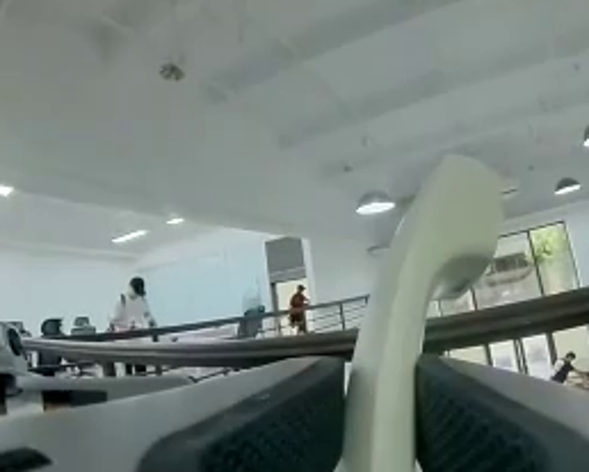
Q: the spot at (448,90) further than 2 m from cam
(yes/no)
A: Yes.
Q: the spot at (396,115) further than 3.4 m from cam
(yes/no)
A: Yes.
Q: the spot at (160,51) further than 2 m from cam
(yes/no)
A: Yes.
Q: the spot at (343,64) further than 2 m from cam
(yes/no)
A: Yes.
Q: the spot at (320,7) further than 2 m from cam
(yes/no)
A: Yes.
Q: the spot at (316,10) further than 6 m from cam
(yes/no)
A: No.
